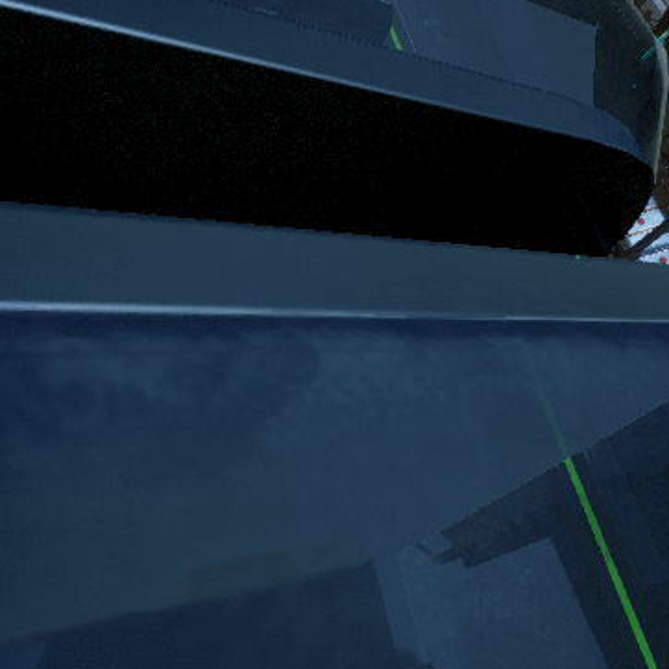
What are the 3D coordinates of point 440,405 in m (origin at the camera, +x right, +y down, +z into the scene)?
(0.21, 0.14, 1.14)

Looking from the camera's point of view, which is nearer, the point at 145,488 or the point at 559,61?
the point at 145,488

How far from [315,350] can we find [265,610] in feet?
11.2

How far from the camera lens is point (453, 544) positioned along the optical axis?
7.28m

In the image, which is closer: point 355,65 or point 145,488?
point 355,65

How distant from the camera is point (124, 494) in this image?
46.1 inches

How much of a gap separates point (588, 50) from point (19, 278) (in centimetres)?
1681

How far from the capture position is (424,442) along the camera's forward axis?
1.36 metres

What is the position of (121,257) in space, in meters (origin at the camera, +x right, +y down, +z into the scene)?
(-0.23, -0.08, 0.65)

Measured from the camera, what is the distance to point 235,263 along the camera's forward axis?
71cm

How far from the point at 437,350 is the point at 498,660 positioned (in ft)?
23.5

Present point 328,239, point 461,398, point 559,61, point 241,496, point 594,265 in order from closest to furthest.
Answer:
1. point 328,239
2. point 594,265
3. point 461,398
4. point 241,496
5. point 559,61

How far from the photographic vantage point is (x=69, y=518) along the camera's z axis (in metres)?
1.23

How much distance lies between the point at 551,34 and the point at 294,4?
14157 millimetres

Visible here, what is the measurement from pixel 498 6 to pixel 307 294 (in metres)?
15.3

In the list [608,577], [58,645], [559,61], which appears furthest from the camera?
[559,61]

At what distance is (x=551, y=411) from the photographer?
54.5 inches

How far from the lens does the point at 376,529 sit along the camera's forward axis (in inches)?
94.3

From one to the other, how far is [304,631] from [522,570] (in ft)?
15.5

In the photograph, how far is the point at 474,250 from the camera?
2.98 feet

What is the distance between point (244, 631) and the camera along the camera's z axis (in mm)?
3599

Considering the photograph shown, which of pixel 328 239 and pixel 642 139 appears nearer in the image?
pixel 328 239

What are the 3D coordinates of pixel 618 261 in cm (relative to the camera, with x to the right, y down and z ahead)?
(52, -13, 106)
